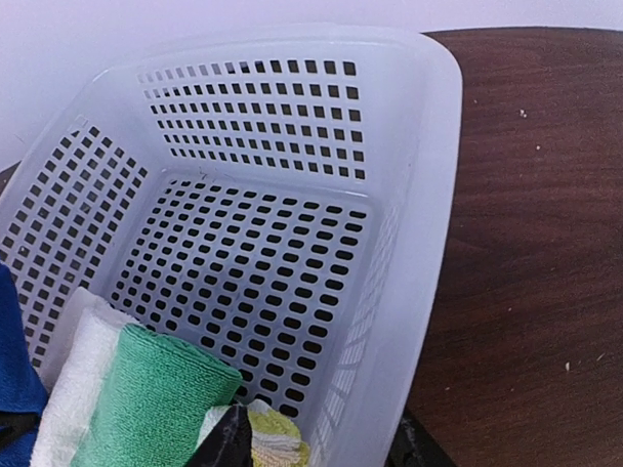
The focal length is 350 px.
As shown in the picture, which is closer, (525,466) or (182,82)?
(525,466)

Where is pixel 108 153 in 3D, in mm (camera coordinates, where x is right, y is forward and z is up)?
(-151, 223, 60)

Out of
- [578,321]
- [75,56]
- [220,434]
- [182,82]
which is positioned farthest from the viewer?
[75,56]

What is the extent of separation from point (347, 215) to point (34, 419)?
0.768ft

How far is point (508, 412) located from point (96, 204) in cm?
29.6

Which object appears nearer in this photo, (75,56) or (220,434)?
(220,434)

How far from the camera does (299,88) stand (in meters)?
0.174

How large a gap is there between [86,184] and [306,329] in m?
0.183

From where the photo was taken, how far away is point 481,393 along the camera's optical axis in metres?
0.156

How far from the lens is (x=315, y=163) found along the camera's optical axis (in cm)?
21.6

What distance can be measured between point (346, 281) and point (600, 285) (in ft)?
0.529

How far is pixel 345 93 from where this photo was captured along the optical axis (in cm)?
16.8

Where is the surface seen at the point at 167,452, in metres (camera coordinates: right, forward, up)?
(-0.067, 0.130, -0.101)

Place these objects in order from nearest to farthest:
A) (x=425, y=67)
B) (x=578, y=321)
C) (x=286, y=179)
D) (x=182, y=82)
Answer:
(x=425, y=67), (x=578, y=321), (x=182, y=82), (x=286, y=179)

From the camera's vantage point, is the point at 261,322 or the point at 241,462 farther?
the point at 261,322

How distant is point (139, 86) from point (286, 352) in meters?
0.199

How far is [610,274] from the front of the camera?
0.524 ft

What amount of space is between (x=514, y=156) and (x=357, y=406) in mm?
212

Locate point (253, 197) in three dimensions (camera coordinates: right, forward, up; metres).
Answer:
(-0.041, 0.244, 0.026)

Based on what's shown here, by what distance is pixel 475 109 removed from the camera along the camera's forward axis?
0.788 ft

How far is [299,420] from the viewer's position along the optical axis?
168 millimetres

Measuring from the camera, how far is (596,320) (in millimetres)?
152

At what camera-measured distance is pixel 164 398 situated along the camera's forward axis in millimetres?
139
